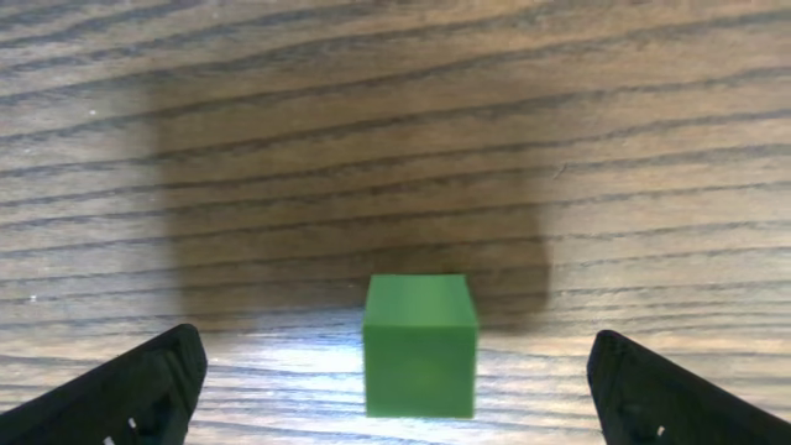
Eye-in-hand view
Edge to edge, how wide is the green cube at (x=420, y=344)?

25 mm or so.

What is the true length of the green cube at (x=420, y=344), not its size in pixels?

Estimated 35 mm.

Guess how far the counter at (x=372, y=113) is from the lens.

Maybe 103 mm.

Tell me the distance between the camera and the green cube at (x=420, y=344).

Around 89 mm.

